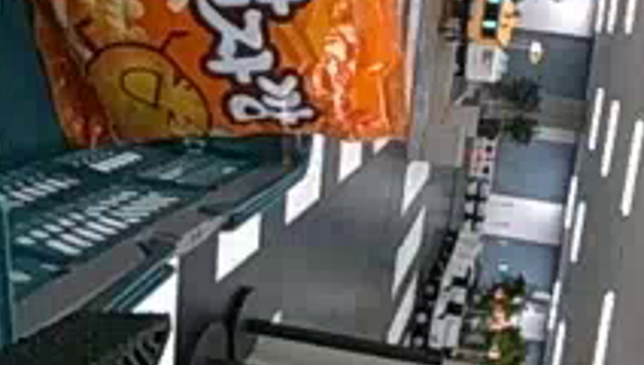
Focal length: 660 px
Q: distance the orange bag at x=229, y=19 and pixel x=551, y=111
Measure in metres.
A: Roughly 12.719 m.
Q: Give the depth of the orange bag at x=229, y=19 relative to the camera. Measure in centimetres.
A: The depth is 38.1 cm.
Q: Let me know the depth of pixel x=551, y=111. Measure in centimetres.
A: Around 1221.5 cm.
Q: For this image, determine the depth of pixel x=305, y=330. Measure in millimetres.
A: It's roughly 2902 mm from the lens.
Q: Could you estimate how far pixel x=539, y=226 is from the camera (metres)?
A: Pixel x=539, y=226 sits about 12.651 m away.
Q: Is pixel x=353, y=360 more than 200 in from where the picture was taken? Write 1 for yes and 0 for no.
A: 0
